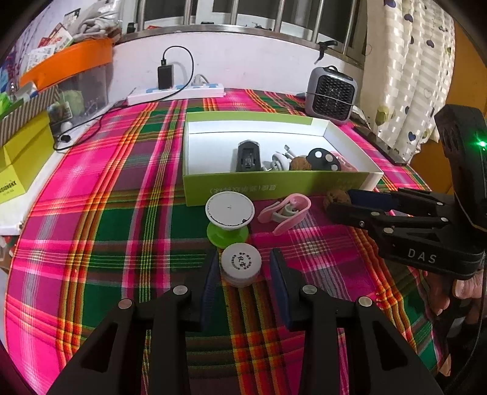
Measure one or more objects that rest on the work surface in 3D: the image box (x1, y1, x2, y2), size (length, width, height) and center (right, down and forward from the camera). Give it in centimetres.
- pink clip: [258, 194, 311, 236], [4.9, 2.5, 1.8], [3.9, 1.6, 16.1] cm

